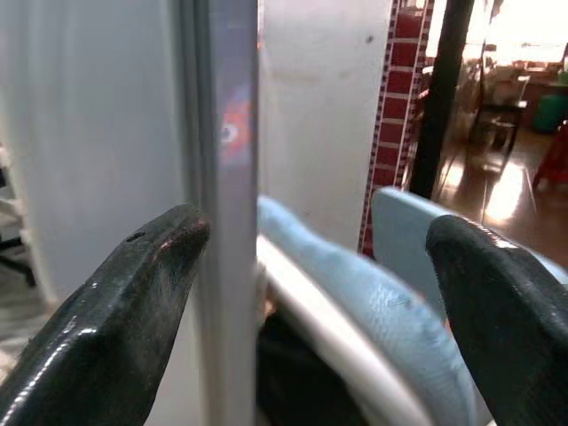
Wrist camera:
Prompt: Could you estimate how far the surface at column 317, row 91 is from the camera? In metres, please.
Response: The distance between the lens and the surface at column 317, row 91 is 0.865 metres.

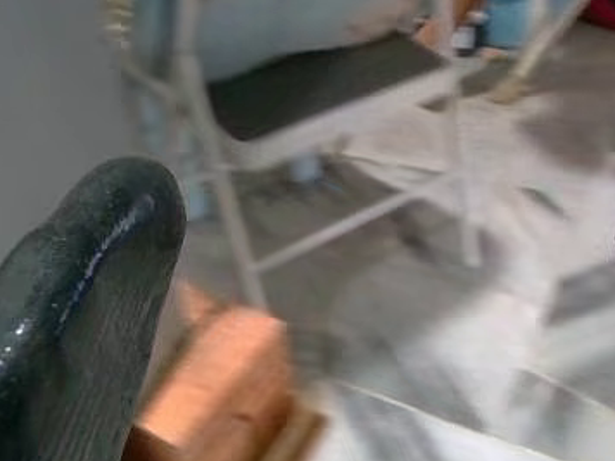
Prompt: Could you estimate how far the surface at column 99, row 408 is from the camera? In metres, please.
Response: The distance between the lens and the surface at column 99, row 408 is 0.077 metres.

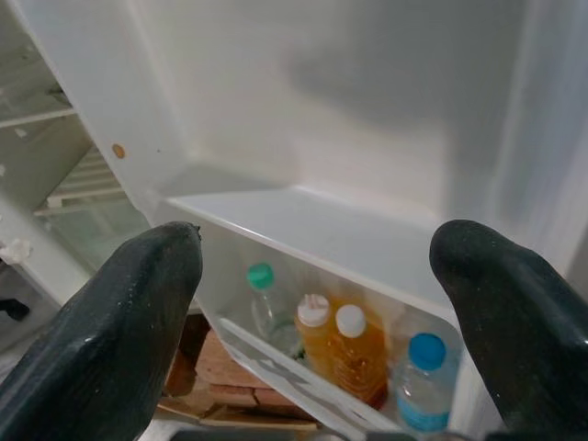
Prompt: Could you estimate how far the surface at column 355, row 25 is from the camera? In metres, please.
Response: The distance between the lens and the surface at column 355, row 25 is 0.215 metres.

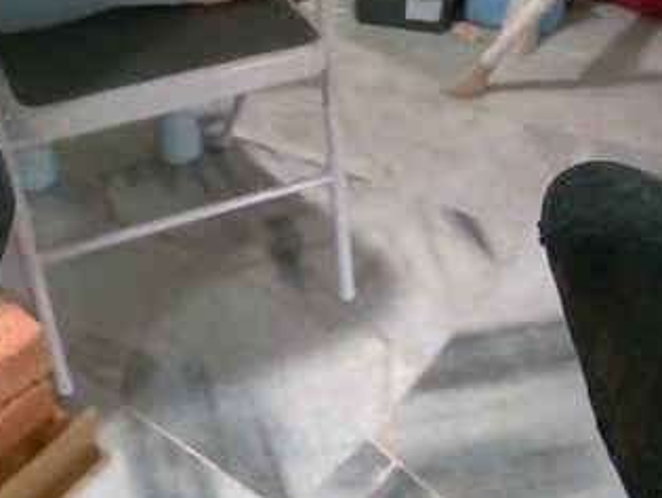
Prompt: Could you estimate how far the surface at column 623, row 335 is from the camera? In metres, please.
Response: The distance between the lens and the surface at column 623, row 335 is 0.090 metres.

